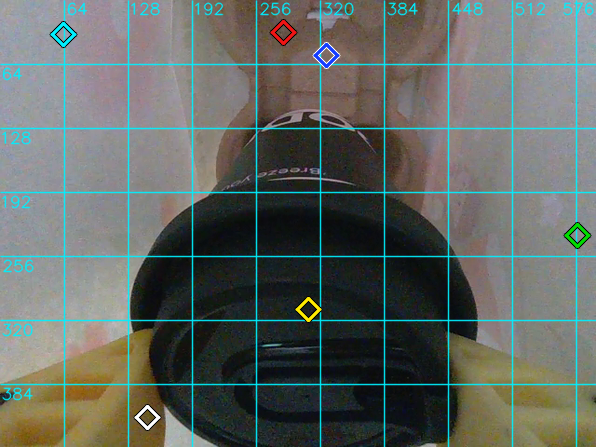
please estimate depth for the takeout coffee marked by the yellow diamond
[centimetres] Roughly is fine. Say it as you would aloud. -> Seven centimetres
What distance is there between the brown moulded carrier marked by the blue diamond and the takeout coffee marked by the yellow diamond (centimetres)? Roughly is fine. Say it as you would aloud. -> Fourteen centimetres
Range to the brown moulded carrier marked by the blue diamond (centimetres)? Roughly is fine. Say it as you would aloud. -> Seventeen centimetres
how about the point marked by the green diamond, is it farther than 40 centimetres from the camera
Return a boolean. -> False
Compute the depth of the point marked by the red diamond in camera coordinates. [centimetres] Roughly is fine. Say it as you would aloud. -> Seventeen centimetres
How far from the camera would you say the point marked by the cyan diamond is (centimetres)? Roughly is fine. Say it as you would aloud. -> Twenty centimetres
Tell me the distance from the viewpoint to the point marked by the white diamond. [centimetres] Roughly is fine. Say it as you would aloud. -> Eight centimetres
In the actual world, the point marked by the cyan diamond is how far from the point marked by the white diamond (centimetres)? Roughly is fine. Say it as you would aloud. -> Twenty-one centimetres
